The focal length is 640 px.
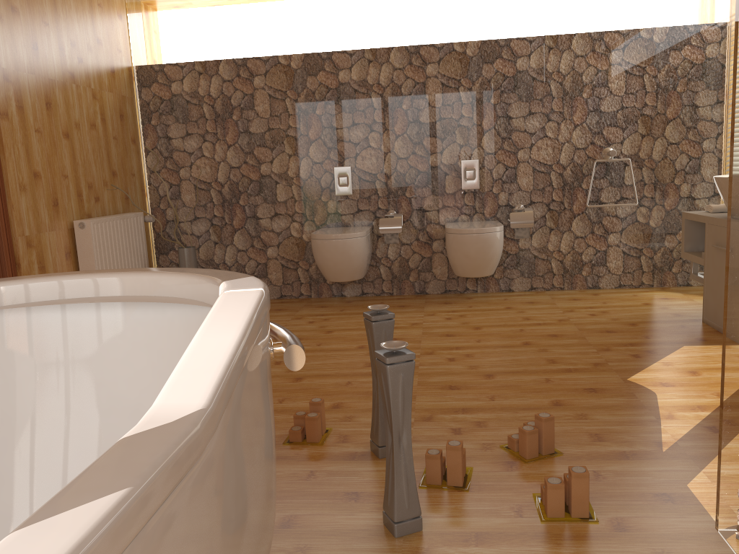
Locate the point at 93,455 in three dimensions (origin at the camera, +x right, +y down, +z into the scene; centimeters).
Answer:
(-63, 41, 145)

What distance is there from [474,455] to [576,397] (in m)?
0.65

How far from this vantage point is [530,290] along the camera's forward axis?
14.7ft

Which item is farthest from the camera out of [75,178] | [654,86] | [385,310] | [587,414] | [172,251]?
[172,251]

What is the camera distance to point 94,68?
4.01 meters

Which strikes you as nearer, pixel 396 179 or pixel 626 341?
pixel 626 341

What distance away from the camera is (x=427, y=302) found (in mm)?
4311

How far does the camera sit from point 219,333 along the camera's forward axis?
100 centimetres

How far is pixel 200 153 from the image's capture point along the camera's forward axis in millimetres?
4560

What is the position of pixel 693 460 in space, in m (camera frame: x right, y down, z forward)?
(0.96, 0.54, 1.89)

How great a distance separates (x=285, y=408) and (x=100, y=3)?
3.13 m

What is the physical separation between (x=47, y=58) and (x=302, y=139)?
1.63m

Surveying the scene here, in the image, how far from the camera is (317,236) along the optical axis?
13.4 feet

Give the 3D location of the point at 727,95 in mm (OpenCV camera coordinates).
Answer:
(2312, -1173, 4138)

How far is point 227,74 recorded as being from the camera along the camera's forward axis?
4450 millimetres

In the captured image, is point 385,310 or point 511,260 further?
point 511,260

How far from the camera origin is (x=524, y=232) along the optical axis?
14.0ft

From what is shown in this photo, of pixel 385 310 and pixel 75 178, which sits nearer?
pixel 385 310

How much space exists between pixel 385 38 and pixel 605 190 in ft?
5.92

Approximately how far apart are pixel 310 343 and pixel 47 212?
1600 mm

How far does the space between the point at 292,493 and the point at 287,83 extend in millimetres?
3265

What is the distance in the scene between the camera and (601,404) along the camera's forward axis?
2361mm

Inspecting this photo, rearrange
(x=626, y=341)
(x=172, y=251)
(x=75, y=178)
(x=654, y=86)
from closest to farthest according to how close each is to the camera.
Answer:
(x=626, y=341) < (x=75, y=178) < (x=654, y=86) < (x=172, y=251)
